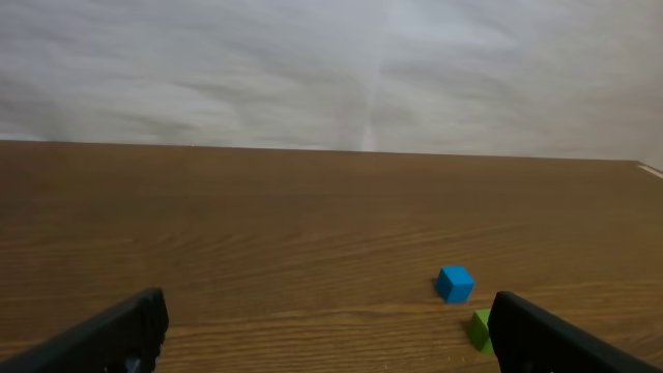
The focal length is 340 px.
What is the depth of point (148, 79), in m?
0.541
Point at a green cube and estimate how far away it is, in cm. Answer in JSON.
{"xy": [478, 330], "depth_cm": 31.0}
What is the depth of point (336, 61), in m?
0.591
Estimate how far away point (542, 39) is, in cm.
65.0
